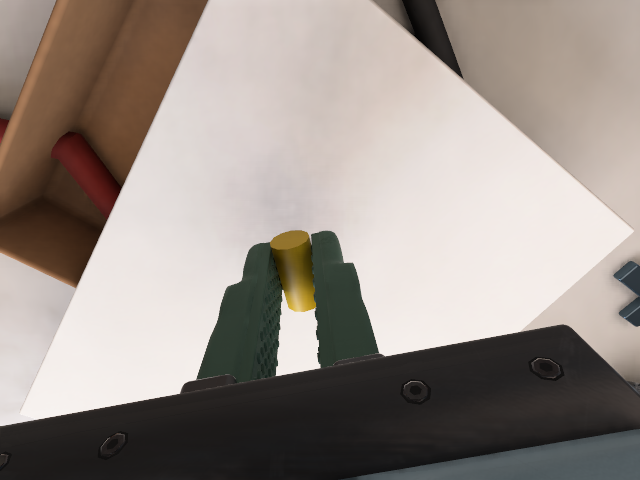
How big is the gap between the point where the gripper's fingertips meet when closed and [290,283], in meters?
0.016

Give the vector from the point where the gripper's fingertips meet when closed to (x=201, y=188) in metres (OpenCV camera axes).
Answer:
(-0.047, -0.032, 0.017)

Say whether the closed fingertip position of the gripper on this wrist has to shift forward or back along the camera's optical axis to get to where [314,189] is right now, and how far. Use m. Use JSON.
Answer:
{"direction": "forward", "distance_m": 0.020}

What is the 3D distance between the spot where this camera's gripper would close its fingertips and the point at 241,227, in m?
0.043

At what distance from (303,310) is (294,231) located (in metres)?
0.033

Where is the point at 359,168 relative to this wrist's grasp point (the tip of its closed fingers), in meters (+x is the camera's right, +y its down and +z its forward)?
(0.029, -0.042, 0.017)

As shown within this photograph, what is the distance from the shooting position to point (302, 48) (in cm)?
14.5

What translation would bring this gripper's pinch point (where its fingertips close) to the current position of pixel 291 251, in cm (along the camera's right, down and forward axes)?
(-0.1, -0.3, -1.9)

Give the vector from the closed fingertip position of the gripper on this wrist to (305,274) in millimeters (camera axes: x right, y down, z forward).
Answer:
(4, 6, -14)

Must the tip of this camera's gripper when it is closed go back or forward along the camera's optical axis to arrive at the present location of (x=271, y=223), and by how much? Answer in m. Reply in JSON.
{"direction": "forward", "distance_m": 0.027}

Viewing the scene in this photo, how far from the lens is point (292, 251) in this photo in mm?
133

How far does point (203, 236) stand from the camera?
0.180m

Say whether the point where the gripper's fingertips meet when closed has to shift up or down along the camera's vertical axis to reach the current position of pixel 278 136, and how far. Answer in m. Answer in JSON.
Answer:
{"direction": "up", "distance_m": 0.054}

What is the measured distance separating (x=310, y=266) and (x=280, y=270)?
0.039 feet

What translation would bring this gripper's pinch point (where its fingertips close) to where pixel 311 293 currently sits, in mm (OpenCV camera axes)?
(7, 14, -9)

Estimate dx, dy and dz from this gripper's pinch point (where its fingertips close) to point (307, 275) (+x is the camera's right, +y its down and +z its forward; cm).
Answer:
(0.5, 0.7, -1.3)

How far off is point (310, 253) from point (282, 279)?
0.016m

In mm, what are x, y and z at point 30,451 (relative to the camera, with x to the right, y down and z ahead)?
(-49, 36, 60)

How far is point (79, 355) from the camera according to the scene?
8.29 inches

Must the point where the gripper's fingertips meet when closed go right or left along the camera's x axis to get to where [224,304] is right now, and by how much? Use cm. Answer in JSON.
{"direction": "left", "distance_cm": 2.0}
